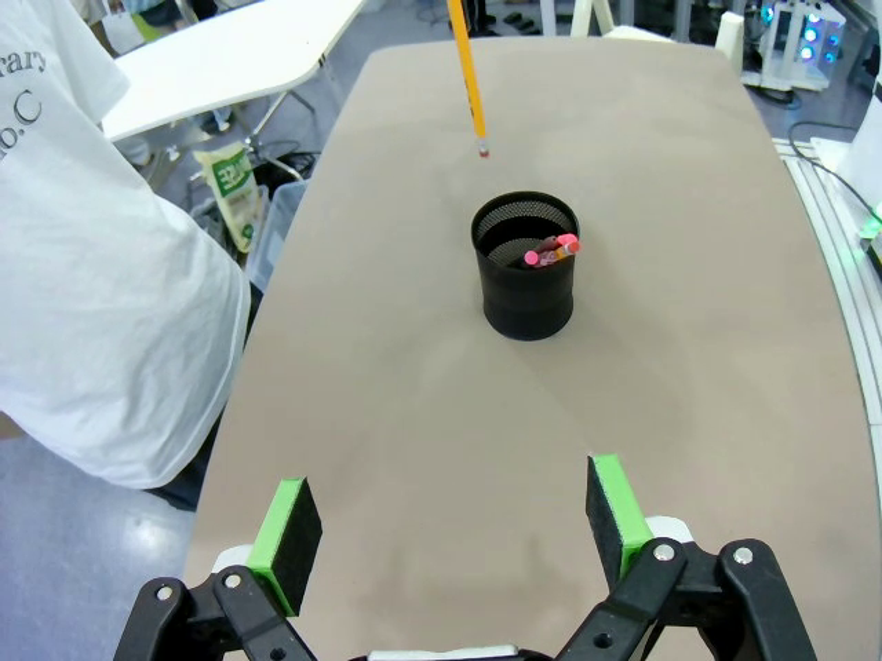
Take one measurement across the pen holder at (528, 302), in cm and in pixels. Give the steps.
Actual span ≈ 12.5 cm
Edges: (525, 192), (525, 339)
Apparent span = 339 − 192 = 147 px
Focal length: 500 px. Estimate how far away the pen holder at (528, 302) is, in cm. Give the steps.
Depth = focal length × actual span / apparent span = 500 × 12.5 / 147 = 42.5 cm
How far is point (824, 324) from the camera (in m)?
0.39
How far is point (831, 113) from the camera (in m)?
1.75
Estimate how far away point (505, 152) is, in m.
0.57
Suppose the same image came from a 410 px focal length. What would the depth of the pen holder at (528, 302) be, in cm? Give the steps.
Depth = focal length × actual span / apparent span = 410 × 12.5 / 147 = 34.9 cm
